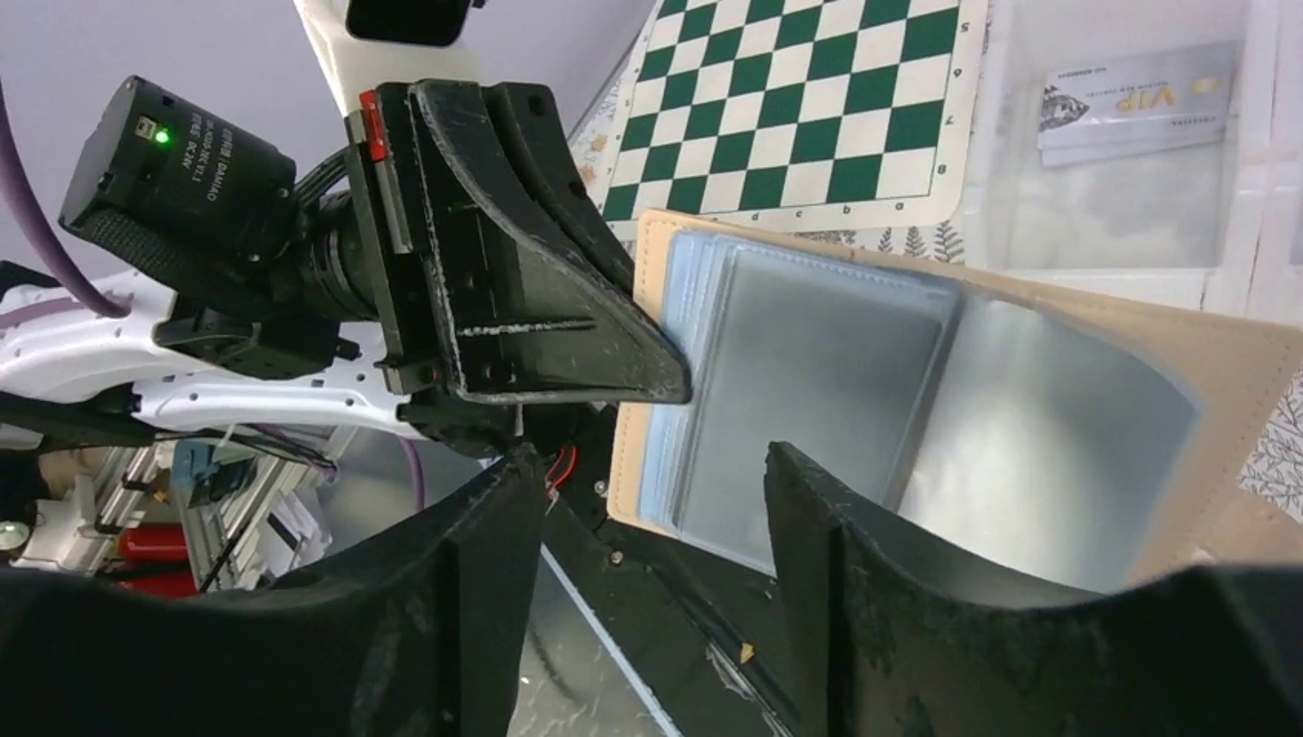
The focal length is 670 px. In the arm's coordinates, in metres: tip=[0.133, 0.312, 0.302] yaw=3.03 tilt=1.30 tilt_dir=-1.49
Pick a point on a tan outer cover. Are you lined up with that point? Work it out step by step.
Tan outer cover: at (1237, 356)
Going straight down, the gripper lands at: (956, 560)
Gap right in the image ≈ 0.113 m
Gap up in the image ≈ 0.020 m
Image right, in the arm's axes = (cos(yaw), sin(yaw)) = (cos(3.03), sin(3.03)) = (-0.994, 0.111)
Image up, in the arm's axes = (-sin(yaw), cos(yaw)) = (-0.111, -0.994)
Move = gap right * image right + gap up * image up = 0.113 * (-0.994, 0.111) + 0.020 * (-0.111, -0.994) = (-0.115, -0.007) m
Target = tip + move = (0.133, 0.312) + (-0.115, -0.007) = (0.018, 0.305) m
Distance to move = sqrt((-0.115)^2 + (-0.007)^2) = 0.115 m
Lined up (within 0.02 m)? 0.115 >= 0.02, so no
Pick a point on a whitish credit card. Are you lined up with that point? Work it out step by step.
Whitish credit card: at (1156, 95)
Going straight down, the gripper lands at: (956, 560)
Gap right in the image ≈ 0.148 m
Gap up in the image ≈ 0.245 m
Image right, in the arm's axes = (cos(yaw), sin(yaw)) = (cos(3.03), sin(3.03)) = (-0.994, 0.111)
Image up, in the arm's axes = (-sin(yaw), cos(yaw)) = (-0.111, -0.994)
Move = gap right * image right + gap up * image up = 0.148 * (-0.994, 0.111) + 0.245 * (-0.111, -0.994) = (-0.174, -0.227) m
Target = tip + move = (0.133, 0.312) + (-0.174, -0.227) = (-0.041, 0.085) m
Distance to move = sqrt((-0.174)^2 + (-0.227)^2) = 0.286 m
Lined up (within 0.02 m)? 0.286 >= 0.02, so no
